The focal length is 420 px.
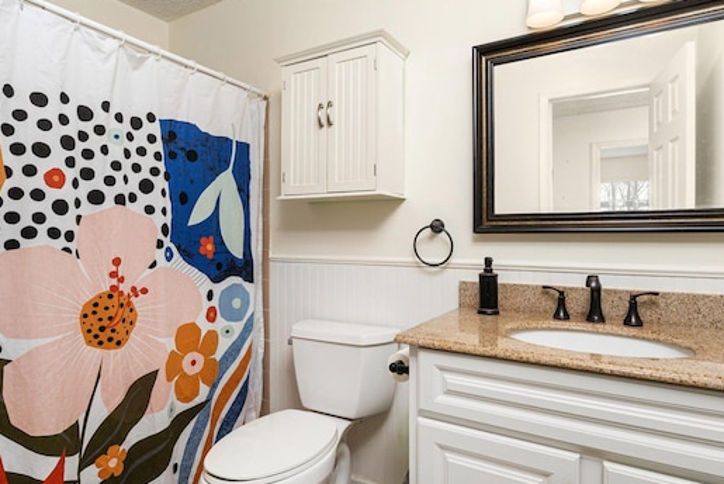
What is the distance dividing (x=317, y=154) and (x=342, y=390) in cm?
93

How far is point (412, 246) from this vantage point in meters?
1.69

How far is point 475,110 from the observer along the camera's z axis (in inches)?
59.8

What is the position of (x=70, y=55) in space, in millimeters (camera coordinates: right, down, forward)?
(-950, -609, 1413)

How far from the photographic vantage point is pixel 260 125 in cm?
209

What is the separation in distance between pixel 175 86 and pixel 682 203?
1857mm

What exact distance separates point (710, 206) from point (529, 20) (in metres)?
0.82

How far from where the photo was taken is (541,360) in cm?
91

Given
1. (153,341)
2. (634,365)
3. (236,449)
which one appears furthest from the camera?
(153,341)

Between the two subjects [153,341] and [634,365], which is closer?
[634,365]

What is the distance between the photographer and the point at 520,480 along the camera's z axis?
3.17ft

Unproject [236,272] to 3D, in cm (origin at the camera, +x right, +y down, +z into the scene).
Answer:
(-58, 14, 196)

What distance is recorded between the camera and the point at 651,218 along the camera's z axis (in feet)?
4.07

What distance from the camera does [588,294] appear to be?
4.38ft

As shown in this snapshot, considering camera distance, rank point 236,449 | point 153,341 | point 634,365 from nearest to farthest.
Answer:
point 634,365
point 236,449
point 153,341

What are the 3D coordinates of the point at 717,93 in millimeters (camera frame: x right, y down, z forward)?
(1031, -429, 1165)

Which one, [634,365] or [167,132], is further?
[167,132]

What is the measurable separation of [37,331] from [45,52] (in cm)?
87

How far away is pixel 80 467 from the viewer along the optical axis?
1.43m

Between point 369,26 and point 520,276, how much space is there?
1.25 m

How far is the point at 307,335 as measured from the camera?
1675mm

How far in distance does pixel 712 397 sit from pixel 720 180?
0.71 m
